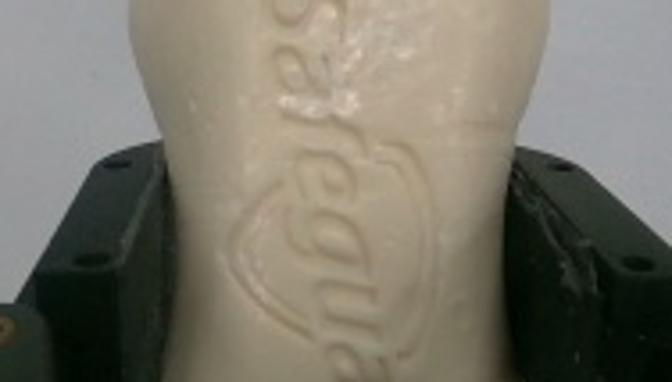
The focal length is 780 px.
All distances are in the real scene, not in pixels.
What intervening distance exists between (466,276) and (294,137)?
2.5 centimetres

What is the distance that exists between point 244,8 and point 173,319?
3.7 cm

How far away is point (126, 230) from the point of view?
0.267 feet

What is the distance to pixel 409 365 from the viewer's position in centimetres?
8.3

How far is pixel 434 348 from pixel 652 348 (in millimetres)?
21

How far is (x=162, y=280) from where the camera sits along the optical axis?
9.1 centimetres

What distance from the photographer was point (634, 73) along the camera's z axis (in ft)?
0.685

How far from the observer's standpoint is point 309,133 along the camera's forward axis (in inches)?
3.24

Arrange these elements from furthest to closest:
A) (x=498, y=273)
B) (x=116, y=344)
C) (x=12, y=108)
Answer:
(x=12, y=108) → (x=498, y=273) → (x=116, y=344)

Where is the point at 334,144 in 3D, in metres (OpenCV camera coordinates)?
(0.000, -0.005, 0.082)

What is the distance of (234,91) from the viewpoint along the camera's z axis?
0.271 feet

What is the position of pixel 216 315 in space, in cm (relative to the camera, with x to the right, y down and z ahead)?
(-1.3, 1.4, 8.5)

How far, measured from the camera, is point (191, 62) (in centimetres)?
8.4

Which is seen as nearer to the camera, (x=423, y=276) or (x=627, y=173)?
(x=423, y=276)

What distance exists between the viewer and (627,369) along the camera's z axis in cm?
7.7

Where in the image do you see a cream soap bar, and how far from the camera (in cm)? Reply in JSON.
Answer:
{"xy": [344, 240], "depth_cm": 8.3}

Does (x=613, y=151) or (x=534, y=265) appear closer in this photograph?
(x=534, y=265)
